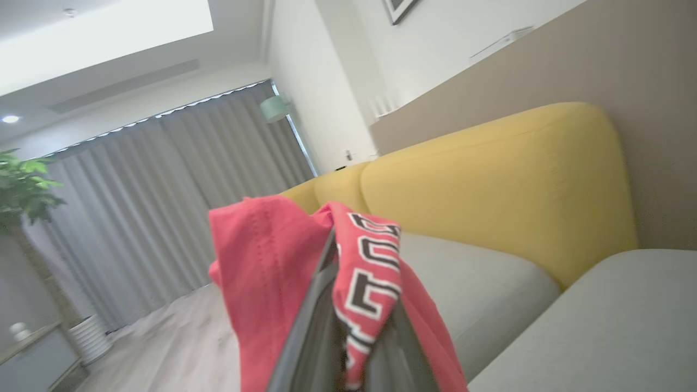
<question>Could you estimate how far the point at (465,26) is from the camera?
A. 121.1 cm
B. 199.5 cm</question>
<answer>A</answer>
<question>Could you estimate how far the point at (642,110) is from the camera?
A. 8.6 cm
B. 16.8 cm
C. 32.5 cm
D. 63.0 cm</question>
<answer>D</answer>
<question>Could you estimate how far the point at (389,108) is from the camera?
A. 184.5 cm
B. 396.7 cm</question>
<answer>A</answer>
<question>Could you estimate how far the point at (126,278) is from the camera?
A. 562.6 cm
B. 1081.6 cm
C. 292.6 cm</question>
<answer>C</answer>
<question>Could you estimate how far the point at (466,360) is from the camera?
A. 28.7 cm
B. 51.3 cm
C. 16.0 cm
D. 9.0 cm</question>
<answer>B</answer>
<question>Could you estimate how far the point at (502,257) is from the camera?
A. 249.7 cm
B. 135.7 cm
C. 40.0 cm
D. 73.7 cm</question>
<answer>D</answer>
